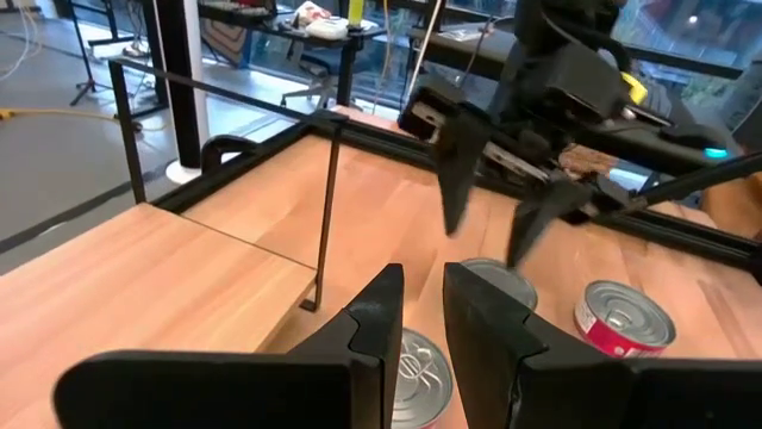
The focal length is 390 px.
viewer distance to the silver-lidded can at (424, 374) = 28.6cm
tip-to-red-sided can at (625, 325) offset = right 21.8cm, down 16.5cm, forward 21.1cm
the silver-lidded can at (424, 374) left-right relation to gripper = right
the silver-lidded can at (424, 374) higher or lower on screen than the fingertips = lower
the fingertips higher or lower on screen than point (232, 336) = higher
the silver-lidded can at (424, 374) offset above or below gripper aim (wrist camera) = down 15.1cm
